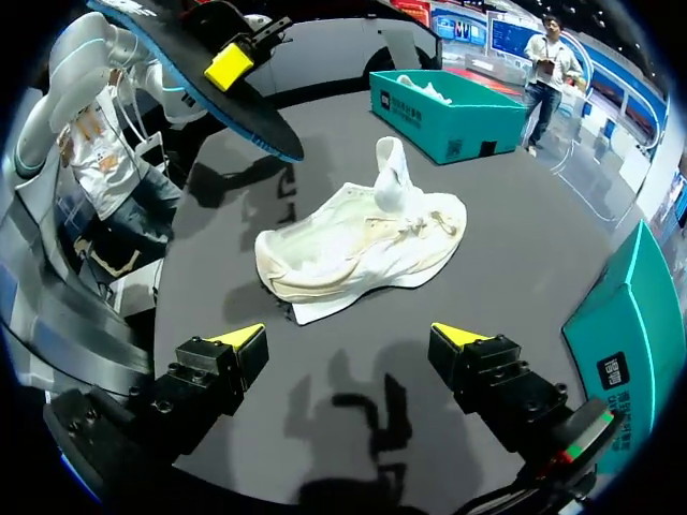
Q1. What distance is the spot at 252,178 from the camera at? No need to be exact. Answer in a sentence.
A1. The range from the camera to the spot at 252,178 is 472 mm.

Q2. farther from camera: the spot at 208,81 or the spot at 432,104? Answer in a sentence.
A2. From the camera's viewpoint, the farther of the spot at 208,81 and the spot at 432,104 is the spot at 432,104.

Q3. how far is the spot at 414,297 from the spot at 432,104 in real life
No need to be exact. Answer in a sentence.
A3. The distance from the spot at 432,104 to the spot at 414,297 is 368 mm.

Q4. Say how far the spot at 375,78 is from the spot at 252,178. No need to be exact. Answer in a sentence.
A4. The straight-line distance between the spot at 375,78 and the spot at 252,178 is 444 mm.

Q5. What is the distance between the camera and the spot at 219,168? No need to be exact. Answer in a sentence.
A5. The distance between the lens and the spot at 219,168 is 529 mm.

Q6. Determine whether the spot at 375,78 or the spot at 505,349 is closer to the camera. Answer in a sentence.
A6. Comparing how far the spot at 375,78 and the spot at 505,349 are from the camera, the nearer is the spot at 505,349.

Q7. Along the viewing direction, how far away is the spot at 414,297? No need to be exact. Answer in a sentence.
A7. The distance from the camera to the spot at 414,297 comes out to 278 mm.

